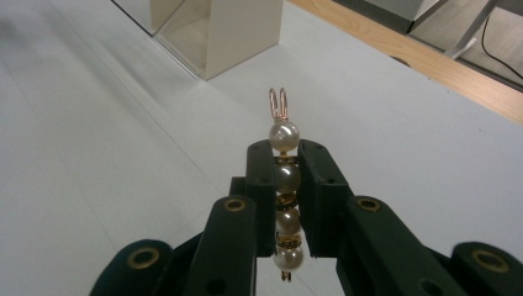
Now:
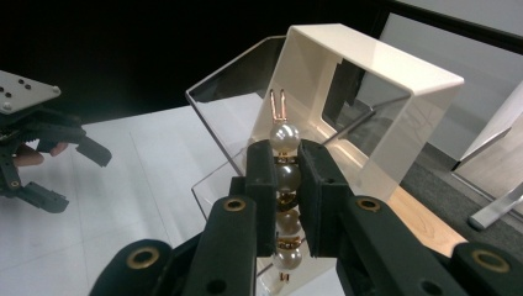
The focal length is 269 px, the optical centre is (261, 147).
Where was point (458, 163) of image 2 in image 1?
[412, 23]
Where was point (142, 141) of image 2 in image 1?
out of view
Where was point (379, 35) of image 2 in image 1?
out of view
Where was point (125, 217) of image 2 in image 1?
[49, 49]
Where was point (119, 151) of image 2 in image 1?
[26, 2]
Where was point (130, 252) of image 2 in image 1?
on the gripper
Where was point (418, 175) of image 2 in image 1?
hidden
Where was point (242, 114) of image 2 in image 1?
out of view
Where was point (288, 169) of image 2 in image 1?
moved
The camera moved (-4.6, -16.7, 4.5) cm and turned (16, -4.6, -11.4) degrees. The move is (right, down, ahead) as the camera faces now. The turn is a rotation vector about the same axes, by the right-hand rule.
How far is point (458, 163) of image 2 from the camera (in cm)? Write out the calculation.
In image 1: (412, 23)
Lens distortion: small
Without the rotation = (412, 23) rotated by (-16, 4.6, 11.4) degrees = (444, 134)
Parallax in y = 134 − 163 = -29 px
Pixels from centre = 134 − 147 = -13 px
Depth = (focal length × move down − pixels from centre × move ahead) ÷ parallax = (269 × (-16.7) − (-13) × 4.5) ÷ (-29) = (-4492.3 − (-58.5)) ÷ (-29) = -4433.8 ÷ (-29) = 152.9 cm
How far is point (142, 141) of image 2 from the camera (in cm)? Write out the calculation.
In image 1: out of view, so can't triangulate
Depth ≈ 47.2 cm
